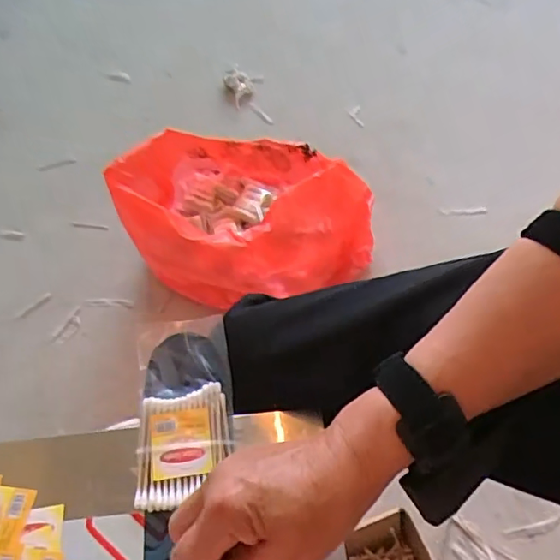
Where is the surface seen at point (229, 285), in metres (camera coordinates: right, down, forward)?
(-0.083, 0.009, 0.894)

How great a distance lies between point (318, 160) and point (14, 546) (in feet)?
2.778

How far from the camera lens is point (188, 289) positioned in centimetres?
91.0

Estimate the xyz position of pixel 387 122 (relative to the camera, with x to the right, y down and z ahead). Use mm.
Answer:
(251, -370, 1289)

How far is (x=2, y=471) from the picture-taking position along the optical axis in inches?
14.50

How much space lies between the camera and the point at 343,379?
1.260ft

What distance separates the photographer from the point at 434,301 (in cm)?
38.1

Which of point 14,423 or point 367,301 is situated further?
point 14,423

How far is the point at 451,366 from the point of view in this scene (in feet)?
0.966

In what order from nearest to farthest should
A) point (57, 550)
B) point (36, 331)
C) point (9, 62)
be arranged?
point (57, 550)
point (36, 331)
point (9, 62)

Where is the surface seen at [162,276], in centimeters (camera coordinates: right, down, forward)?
(-19.5, -0.6, 91.4)

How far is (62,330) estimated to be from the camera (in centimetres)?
95.4

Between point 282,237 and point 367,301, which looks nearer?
point 367,301

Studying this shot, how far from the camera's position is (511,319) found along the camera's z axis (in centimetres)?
28.6

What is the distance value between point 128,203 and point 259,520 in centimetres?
64.4

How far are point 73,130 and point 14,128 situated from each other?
0.839 ft

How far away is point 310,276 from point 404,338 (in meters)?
0.553

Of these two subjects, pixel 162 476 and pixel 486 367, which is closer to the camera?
pixel 486 367

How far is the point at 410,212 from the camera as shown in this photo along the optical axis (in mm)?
1163

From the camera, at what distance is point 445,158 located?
1.382m

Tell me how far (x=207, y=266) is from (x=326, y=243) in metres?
0.207

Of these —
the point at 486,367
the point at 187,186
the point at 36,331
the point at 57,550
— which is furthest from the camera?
the point at 187,186

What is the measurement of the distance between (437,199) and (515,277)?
3.189ft
